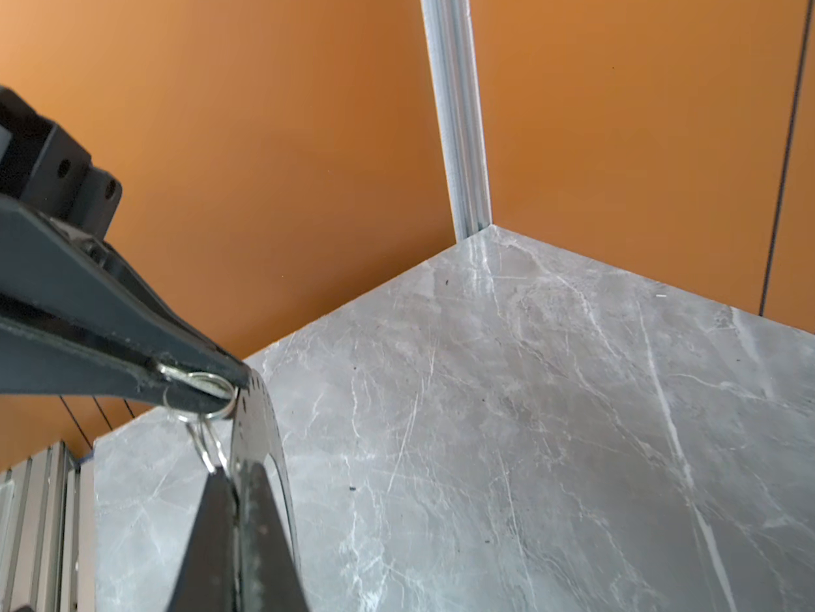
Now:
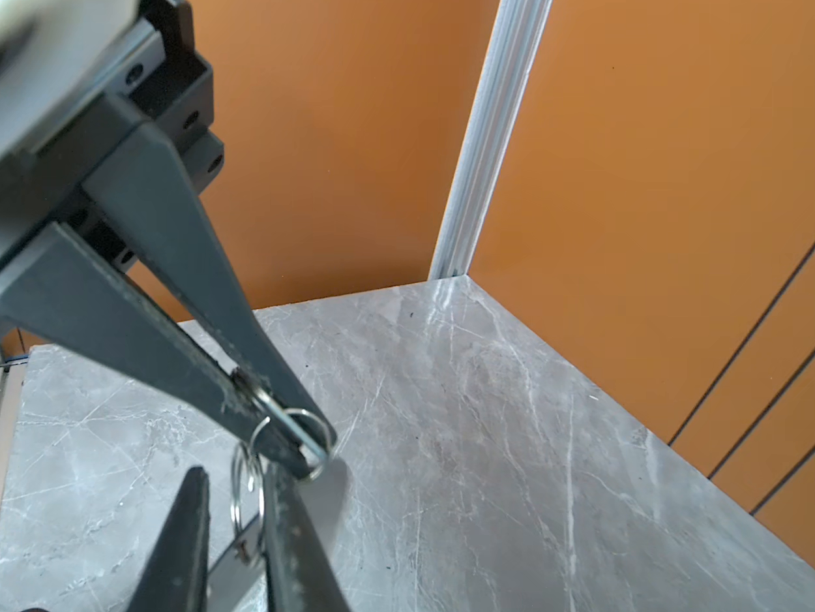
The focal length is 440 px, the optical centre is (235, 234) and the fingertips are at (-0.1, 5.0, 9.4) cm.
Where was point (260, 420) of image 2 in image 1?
[166, 386]
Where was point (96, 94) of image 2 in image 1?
out of view
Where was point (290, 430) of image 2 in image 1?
[193, 385]
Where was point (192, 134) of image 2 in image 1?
[74, 177]
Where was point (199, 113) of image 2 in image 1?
[68, 160]
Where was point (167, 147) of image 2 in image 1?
[19, 211]
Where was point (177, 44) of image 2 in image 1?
[13, 121]
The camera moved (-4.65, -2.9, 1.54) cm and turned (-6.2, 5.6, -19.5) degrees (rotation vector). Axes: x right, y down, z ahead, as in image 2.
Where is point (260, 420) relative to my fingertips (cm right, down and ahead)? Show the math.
In image 1: (166, 386)
Lens distortion: small
Corrected for the turn = (166, 386) rotated by (6.2, -5.6, 19.5) degrees = (85, 300)
Shift in x = 85 - 260 = -175 px
Pixels from centre = 85 - 235 = -150 px
Depth = (focal length × move right - pixels from centre × move ahead) / shift = (440 × (-4.65) - (-150) × 1.54) / (-175) = (-2046 - (-231)) / (-175) = -1815 / (-175) = 10.4 cm
Right of the camera ≈ 0.6 cm
Down from the camera ≈ 4.1 cm
Offset = (right, down, depth) - fingertips = (0.6, 4.1, 10.4) - (-0.1, 5.0, 9.4) = (0.7, -0.9, 1.0) cm
Between the fingers? maybe
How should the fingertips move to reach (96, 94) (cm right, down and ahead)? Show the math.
In image 1: out of view, so can't triangulate
Estimated depth ≈ 9.9 cm
Right of the camera ≈ -3.1 cm
Down from the camera ≈ -2.9 cm
Offset = (right, down, depth) - fingertips = (-3.1, -2.9, 9.9) - (-0.1, 5.0, 9.4) = (-3.0, -7.9, 0.5) cm
Between the fingers? no
